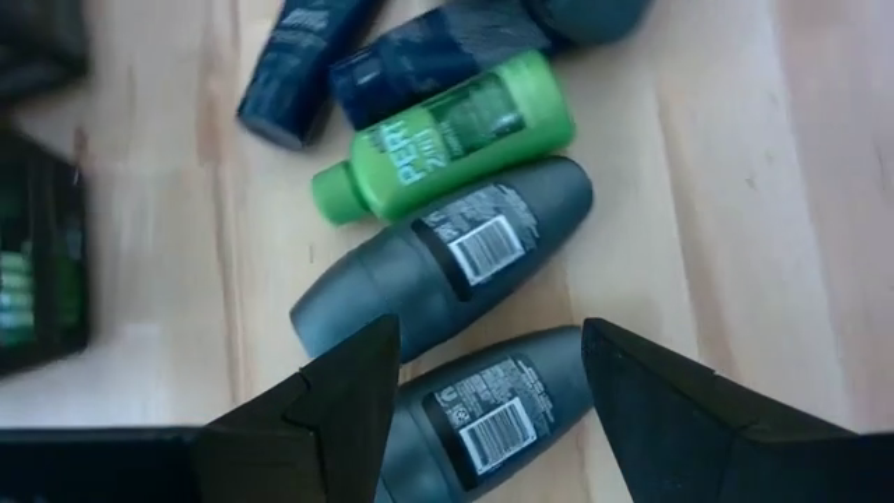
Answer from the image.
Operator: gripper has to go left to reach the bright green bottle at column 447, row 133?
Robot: yes
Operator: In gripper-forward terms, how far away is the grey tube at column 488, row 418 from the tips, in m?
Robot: 0.02 m
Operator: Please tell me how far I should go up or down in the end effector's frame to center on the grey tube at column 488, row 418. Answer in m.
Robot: down 0.04 m
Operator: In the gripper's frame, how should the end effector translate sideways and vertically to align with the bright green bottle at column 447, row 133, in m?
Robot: left 0.01 m / up 0.04 m
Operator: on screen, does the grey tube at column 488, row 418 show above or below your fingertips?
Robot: below
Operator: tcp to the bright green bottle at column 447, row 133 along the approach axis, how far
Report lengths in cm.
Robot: 7 cm
